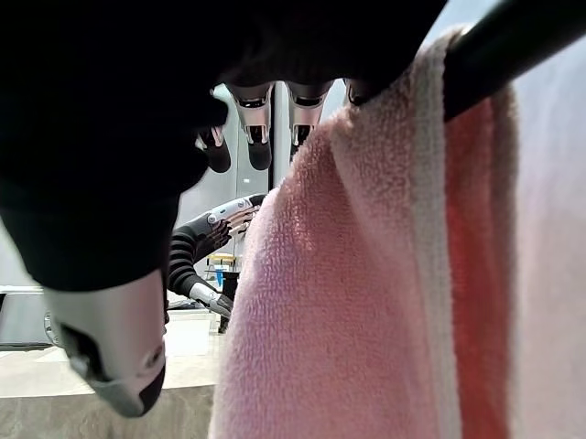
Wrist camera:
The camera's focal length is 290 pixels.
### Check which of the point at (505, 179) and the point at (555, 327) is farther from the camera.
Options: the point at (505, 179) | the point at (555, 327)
the point at (555, 327)

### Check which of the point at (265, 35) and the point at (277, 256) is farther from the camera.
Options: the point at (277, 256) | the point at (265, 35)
the point at (277, 256)

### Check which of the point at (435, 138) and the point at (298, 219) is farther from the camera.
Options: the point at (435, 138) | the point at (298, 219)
the point at (298, 219)

